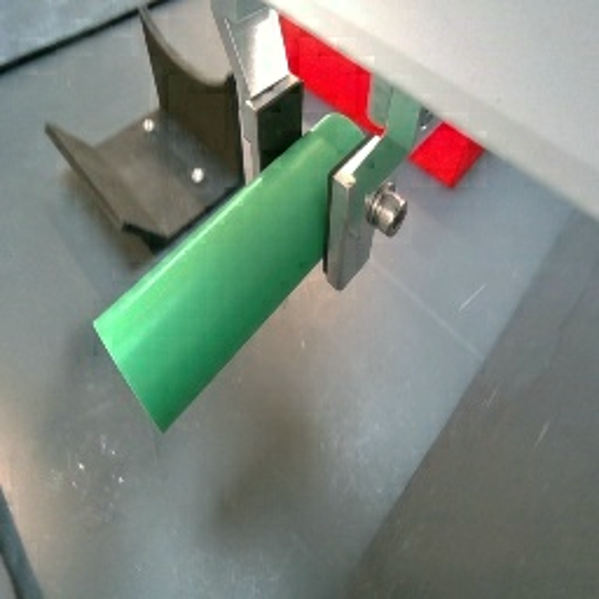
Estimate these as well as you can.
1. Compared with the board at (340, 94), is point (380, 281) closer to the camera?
yes
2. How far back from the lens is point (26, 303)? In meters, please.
0.252 meters
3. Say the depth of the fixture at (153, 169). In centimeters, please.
30.8 centimeters
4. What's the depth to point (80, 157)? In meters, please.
0.276 meters
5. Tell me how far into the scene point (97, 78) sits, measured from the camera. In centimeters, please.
38.9 centimeters
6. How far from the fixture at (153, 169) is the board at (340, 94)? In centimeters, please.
18.2 centimeters
